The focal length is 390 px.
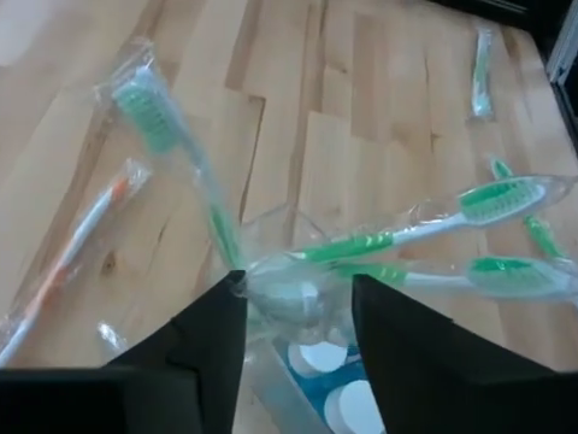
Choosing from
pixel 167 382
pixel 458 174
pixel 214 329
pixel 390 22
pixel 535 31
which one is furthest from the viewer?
pixel 535 31

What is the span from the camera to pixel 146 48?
371mm

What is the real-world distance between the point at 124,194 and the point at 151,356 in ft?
0.83

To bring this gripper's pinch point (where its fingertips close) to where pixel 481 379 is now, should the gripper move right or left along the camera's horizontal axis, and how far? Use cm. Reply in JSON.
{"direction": "right", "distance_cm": 2.4}

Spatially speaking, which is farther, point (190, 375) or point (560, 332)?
point (560, 332)

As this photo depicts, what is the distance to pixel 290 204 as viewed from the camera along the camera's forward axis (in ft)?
1.06

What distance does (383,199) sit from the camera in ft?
1.16

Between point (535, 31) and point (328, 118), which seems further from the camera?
point (535, 31)

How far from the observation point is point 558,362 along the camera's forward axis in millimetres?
316

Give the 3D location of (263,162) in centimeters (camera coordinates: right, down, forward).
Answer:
(-2.3, -4.7, 33.9)

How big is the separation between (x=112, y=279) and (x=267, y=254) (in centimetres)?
11.1

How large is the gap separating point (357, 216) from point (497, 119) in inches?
9.65

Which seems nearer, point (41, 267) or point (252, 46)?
point (41, 267)

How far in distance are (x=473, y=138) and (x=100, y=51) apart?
388 millimetres

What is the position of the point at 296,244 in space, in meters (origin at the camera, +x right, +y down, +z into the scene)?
(0.005, 0.021, 0.306)

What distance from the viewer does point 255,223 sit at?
12.04 inches

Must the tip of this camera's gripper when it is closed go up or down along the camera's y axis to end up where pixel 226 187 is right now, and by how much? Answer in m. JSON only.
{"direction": "up", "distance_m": 0.044}

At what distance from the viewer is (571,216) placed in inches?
15.98

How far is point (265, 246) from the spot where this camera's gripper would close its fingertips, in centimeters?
19.0

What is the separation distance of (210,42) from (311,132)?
0.477ft

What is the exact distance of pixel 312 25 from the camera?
1.509 feet

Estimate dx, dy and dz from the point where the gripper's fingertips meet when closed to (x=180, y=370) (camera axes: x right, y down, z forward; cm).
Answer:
(-1.9, 0.2, -5.3)

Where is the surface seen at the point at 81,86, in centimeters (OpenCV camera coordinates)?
(-18.1, -11.4, 32.8)

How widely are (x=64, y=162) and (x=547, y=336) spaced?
1.335 feet

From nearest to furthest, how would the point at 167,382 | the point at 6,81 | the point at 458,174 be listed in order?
1. the point at 167,382
2. the point at 6,81
3. the point at 458,174

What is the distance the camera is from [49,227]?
0.26 metres

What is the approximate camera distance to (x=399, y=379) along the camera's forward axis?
79mm
